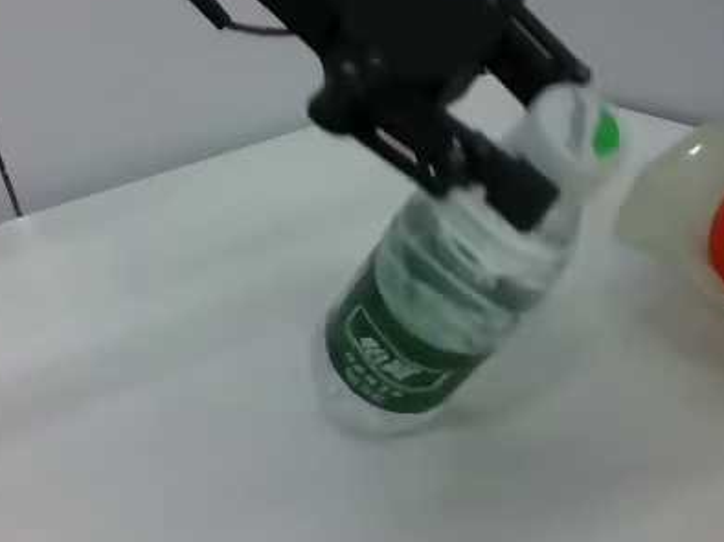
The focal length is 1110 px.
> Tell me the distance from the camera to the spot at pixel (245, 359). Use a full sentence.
The spot at pixel (245, 359) sits 55.7 cm from the camera.
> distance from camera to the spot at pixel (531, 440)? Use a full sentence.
The camera is separated from the spot at pixel (531, 440) by 43.8 cm.
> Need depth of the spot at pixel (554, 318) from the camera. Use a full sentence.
From the lens, the spot at pixel (554, 318) is about 52.7 cm away.
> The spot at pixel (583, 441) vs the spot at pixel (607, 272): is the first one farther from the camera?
no
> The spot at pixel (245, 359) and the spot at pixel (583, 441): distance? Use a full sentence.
The distance of the spot at pixel (245, 359) from the spot at pixel (583, 441) is about 19.4 cm.
